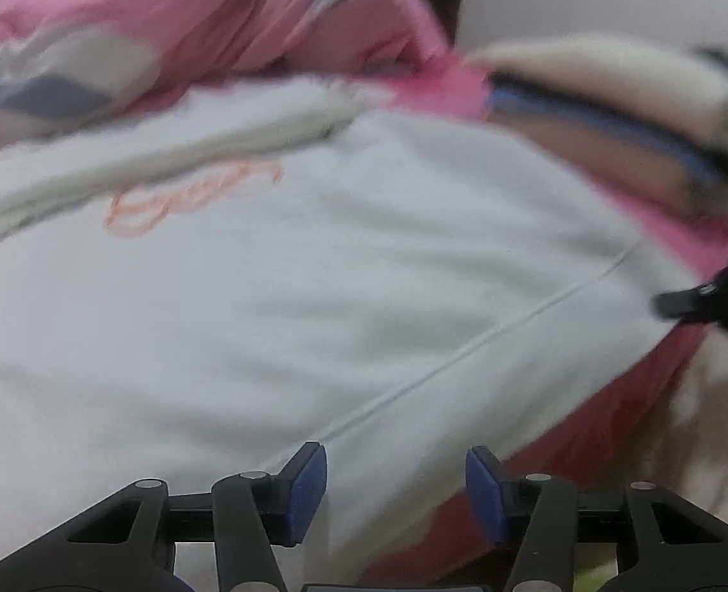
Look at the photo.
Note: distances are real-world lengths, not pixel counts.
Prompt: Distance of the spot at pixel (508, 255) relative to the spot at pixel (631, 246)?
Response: approx 104 millimeters

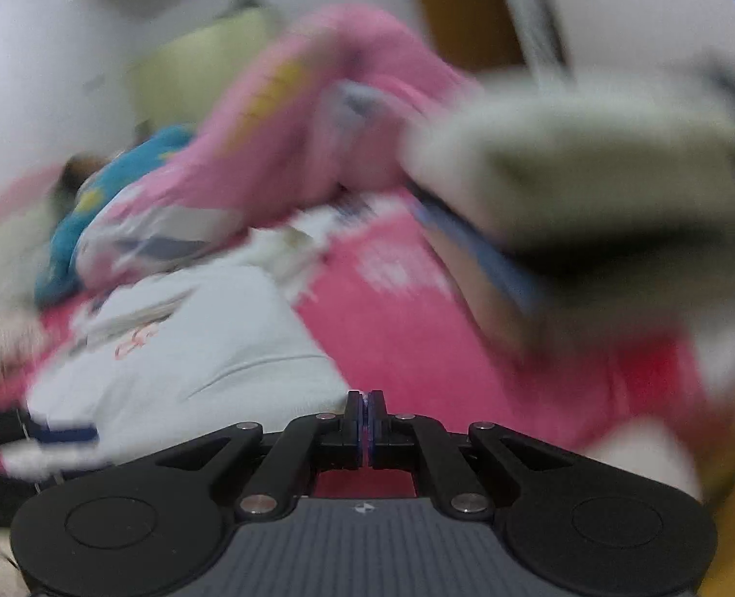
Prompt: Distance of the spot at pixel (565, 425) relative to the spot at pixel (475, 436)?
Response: approx 102 millimeters

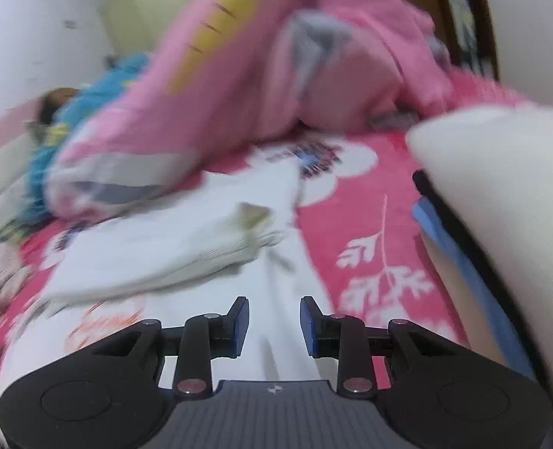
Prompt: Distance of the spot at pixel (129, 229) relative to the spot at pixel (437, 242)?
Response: approx 441 millimeters

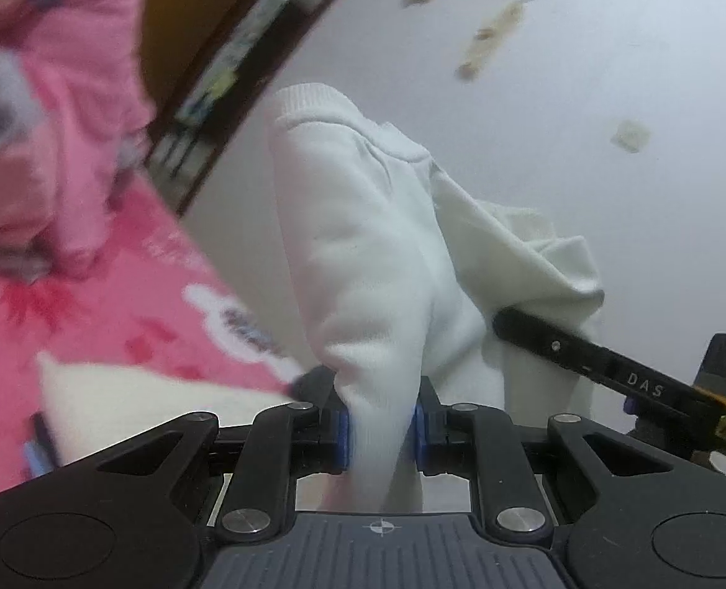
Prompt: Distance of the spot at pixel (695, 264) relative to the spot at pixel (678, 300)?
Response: approx 110 millimeters

